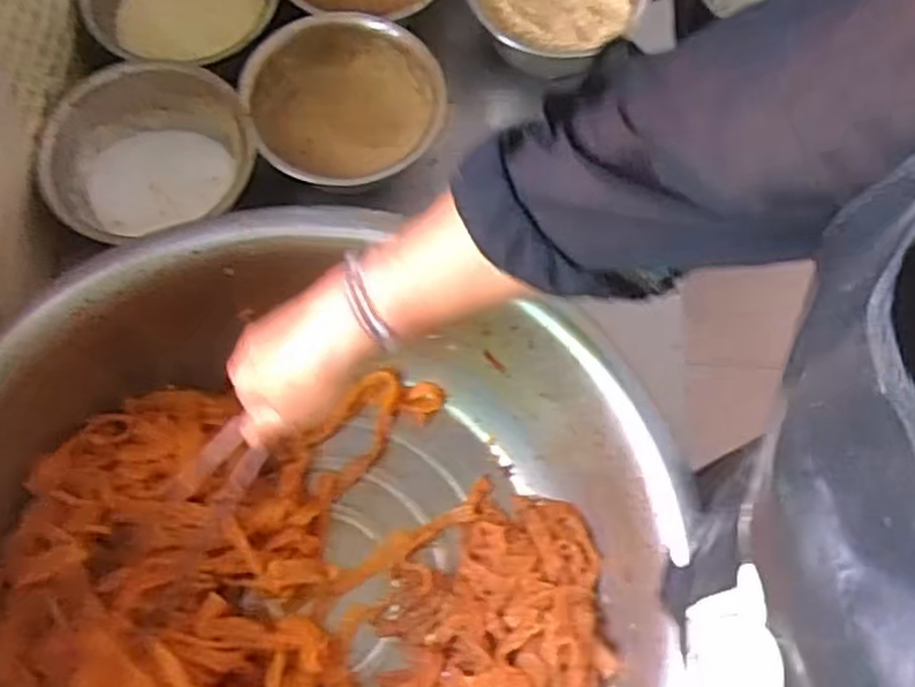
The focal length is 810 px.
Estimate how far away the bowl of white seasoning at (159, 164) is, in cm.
75.3
